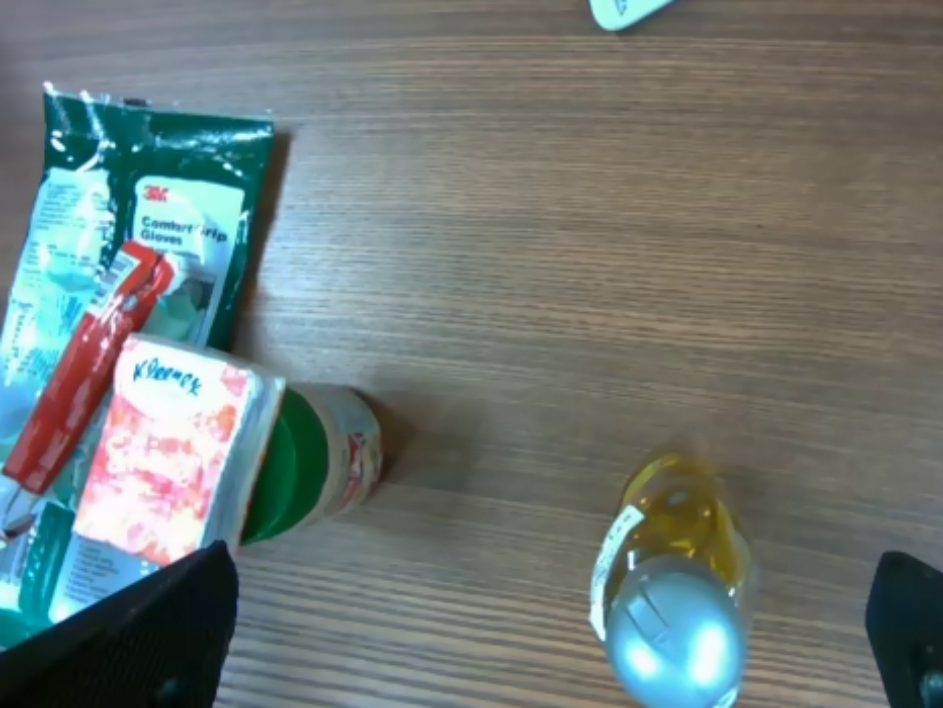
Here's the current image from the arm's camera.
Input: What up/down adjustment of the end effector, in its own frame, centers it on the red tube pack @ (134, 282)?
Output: 31 mm down
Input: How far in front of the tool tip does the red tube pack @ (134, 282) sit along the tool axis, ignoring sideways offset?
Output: 218 mm
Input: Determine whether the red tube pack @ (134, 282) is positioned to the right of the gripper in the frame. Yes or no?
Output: No
